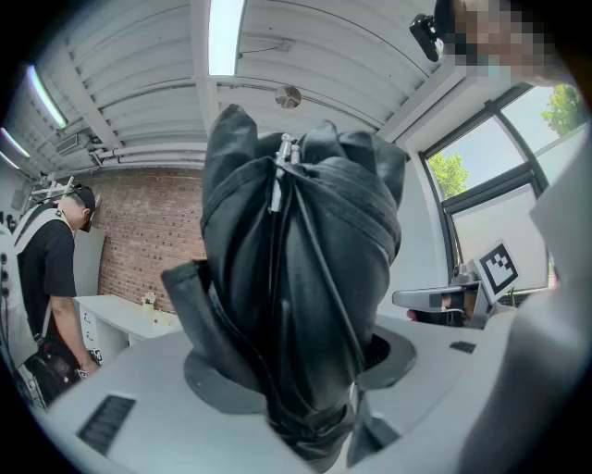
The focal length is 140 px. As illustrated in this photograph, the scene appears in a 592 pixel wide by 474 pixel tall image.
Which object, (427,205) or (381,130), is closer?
(427,205)

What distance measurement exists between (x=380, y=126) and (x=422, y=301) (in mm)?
1933

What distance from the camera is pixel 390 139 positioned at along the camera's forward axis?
1.166 meters

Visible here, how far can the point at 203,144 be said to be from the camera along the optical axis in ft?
3.817

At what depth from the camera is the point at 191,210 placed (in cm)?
140.5

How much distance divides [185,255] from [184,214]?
488 millimetres

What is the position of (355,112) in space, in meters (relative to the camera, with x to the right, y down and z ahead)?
(0.610, -1.350, 1.145)

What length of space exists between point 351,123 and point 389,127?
42.4cm

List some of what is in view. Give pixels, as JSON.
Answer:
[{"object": "umbrella", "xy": [297, 269]}]

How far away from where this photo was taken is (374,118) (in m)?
1.161

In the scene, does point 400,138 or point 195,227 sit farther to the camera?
point 195,227

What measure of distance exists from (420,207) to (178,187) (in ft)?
8.600

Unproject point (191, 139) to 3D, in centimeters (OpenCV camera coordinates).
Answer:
(-146.3, -134.1, 139.0)

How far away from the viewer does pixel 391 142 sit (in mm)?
1196

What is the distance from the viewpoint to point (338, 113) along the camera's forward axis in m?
1.190

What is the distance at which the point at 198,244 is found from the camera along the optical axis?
1.355m

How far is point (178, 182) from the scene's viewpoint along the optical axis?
141.8 cm
